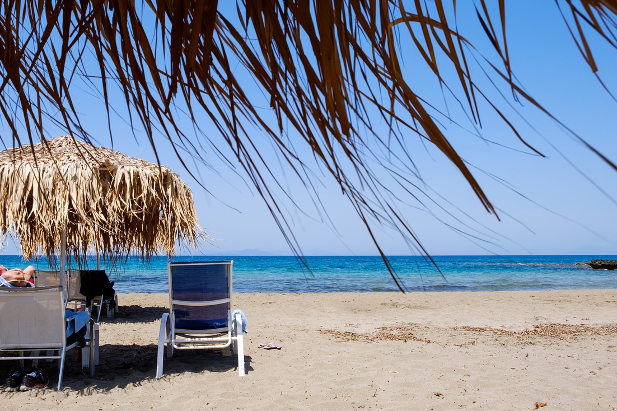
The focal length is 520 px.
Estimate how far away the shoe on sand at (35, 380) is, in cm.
417.2
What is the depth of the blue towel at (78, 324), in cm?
453.9
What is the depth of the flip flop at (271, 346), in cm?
570.3
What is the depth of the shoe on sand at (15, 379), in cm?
416.0
